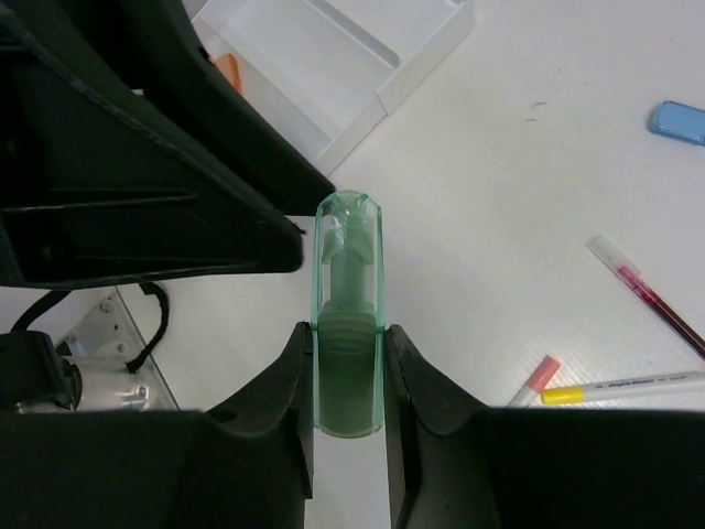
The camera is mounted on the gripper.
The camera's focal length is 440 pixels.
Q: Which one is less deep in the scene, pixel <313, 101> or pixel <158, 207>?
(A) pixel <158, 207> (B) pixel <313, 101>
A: A
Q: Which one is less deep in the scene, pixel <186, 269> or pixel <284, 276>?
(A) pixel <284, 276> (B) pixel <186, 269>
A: B
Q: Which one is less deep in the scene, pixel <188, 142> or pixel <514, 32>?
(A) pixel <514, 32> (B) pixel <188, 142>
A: B
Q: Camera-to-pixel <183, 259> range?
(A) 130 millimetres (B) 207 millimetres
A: A
